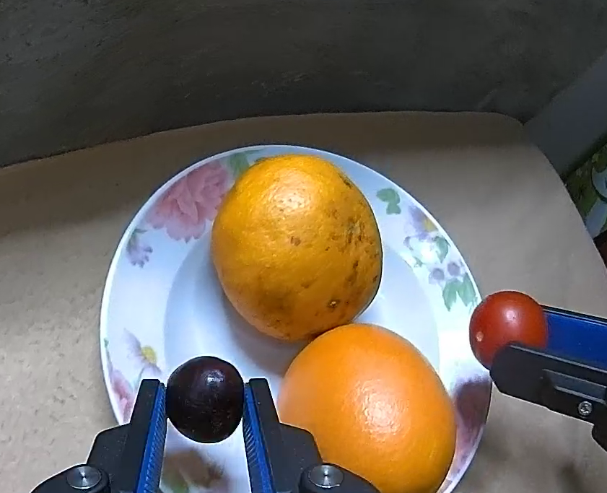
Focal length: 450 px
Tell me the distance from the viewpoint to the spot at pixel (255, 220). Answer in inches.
5.9 inches
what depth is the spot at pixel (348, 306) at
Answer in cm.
16.4 centimeters
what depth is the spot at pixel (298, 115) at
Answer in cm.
24.6 centimeters
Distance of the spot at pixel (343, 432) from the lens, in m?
0.127 meters
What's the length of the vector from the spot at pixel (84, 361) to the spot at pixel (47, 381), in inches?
0.7 inches
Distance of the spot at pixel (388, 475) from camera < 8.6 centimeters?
No
